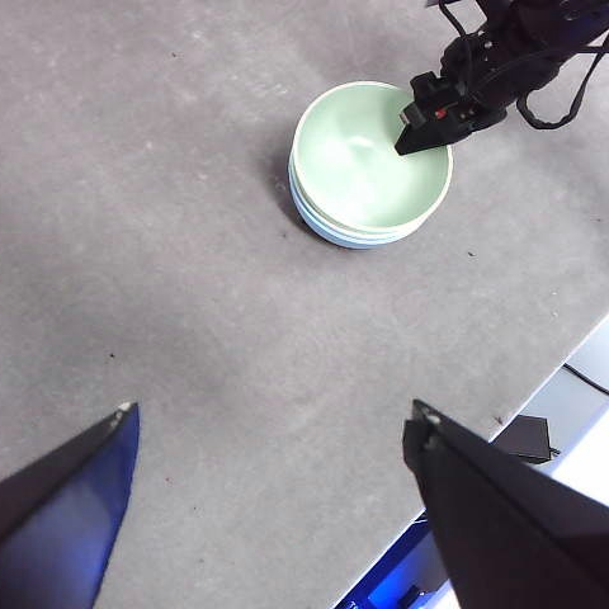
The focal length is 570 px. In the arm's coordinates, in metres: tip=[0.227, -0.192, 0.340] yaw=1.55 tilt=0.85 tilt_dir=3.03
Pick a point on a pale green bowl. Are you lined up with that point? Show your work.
Pale green bowl: pixel (368, 189)
Going straight down, the gripper lands at: (228, 552)
Gap right in the image ≈ 0.121 m
Gap up in the image ≈ 0.316 m
Image right, in the arm's axes = (cos(yaw), sin(yaw)) = (cos(1.55), sin(1.55)) = (0.021, 1.000)
Image up, in the arm's axes = (-sin(yaw), cos(yaw)) = (-1.000, 0.021)
Move = gap right × image right + gap up × image up = 0.121 × (0.021, 1.000) + 0.316 × (-1.000, 0.021) = (-0.313, 0.128) m
Target = tip + move = (0.227, -0.192) + (-0.313, 0.128) = (-0.086, -0.064) m
Distance to move = √((-0.313)² + 0.128²) = 0.338 m
Lined up (within 0.02 m)? 0.338 ≥ 0.02, so no
